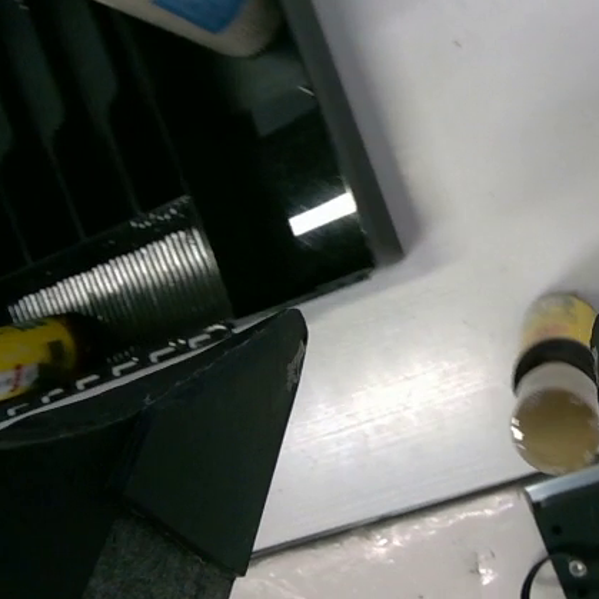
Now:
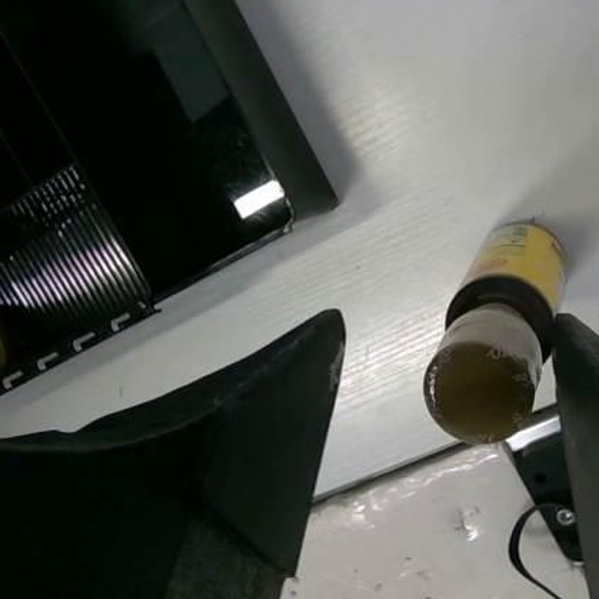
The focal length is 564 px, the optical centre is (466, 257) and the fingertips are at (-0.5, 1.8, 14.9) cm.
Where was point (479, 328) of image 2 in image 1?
[562, 379]
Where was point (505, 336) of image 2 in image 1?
[583, 388]
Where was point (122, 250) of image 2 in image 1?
[214, 277]
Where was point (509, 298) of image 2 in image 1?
[571, 358]
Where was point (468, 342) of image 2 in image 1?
[554, 388]
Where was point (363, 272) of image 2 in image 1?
[417, 322]
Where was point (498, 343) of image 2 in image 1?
[576, 391]
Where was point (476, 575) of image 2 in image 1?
out of view
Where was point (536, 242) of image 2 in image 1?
[584, 312]
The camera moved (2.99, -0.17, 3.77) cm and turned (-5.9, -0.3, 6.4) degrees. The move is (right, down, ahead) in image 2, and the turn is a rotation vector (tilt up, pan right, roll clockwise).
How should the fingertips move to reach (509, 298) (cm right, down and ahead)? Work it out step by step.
Same point in image 1: (571, 358)
Lens distortion: small
Corrected for the turn = (571, 358) rotated by (5.9, 0.3, -6.4) degrees = (580, 287)
Parallax in x = 580 − 509 = 71 px
Pixels from centre = 580 − 466 = 114 px
Depth = (focal length × move right − pixels from centre × move ahead) / parallax = (564 × 2.99 − 114 × 3.77) / 71 = (1686.36 − 429.78) / 71 = 1256.58 / 71 = 17.7 cm
Right of the camera = (x − centre x) × depth / focal length = (509 − 466) × 17.7 / 564 = 1.3 cm
Down from the camera = (y − centre y) × depth / focal length = (298 − 257) × 17.7 / 564 = 1.3 cm
From the fingertips = (right, down, depth) − fingertips = (1.3, 1.3, 17.7) − (-0.5, 1.8, 14.9) = (1.8, -0.5, 2.8) cm
Between the fingers? no
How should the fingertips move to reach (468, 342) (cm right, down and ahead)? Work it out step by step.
Same point in image 1: (554, 388)
Lens distortion: small
Corrected for the turn = (554, 388) rotated by (5.9, 0.3, -6.4) degrees = (566, 318)
Parallax in x = 566 − 468 = 98 px
Pixels from centre = 566 − 466 = 100 px
Depth = (focal length × move right − pixels from centre × move ahead) / parallax = (564 × 2.99 − 100 × 3.77) / 98 = (1686.36 − 377) / 98 = 1309.36 / 98 = 13.4 cm
Right of the camera = (x − centre x) × depth / focal length = (468 − 466) × 13.4 / 564 = 0.0 cm
Down from the camera = (y − centre y) × depth / focal length = (342 − 257) × 13.4 / 564 = 2.0 cm
From the fingertips = (right, down, depth) − fingertips = (0.0, 2.0, 13.4) − (-0.5, 1.8, 14.9) = (0.5, 0.2, -1.5) cm
Between the fingers? maybe
